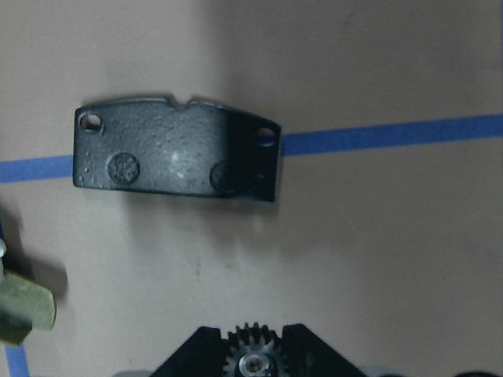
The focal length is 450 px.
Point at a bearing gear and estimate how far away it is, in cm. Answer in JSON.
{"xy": [254, 370], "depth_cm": 12.9}
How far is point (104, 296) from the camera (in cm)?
21.8
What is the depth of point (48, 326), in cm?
20.2
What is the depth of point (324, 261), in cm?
21.1
